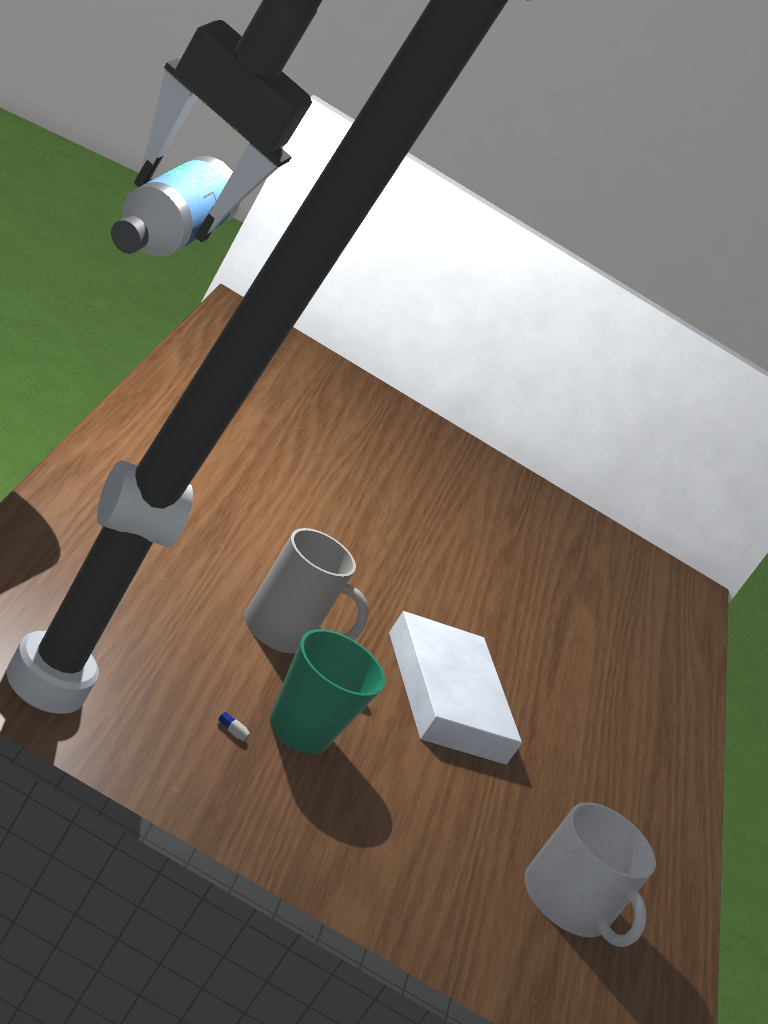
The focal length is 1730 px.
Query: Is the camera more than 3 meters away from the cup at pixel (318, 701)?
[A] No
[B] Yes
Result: A
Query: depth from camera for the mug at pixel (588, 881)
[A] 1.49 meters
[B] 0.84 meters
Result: A
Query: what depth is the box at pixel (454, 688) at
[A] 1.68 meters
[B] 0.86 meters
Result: A
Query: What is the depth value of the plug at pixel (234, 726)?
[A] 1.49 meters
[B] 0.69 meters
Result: A
